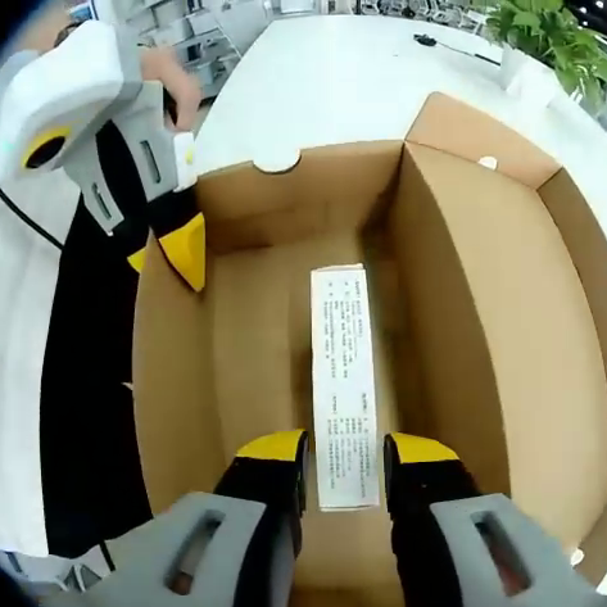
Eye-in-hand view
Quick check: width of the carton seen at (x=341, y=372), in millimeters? Roughly 28 mm.
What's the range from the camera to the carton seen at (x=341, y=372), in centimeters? About 12.2 cm from the camera.
